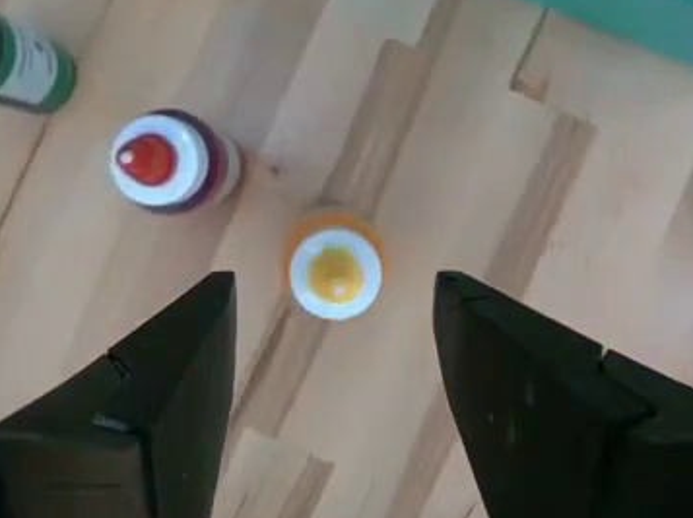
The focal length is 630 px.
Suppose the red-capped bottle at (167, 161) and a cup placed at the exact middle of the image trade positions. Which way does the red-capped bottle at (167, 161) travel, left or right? right
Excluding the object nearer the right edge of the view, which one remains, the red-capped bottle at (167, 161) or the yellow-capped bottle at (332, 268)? the red-capped bottle
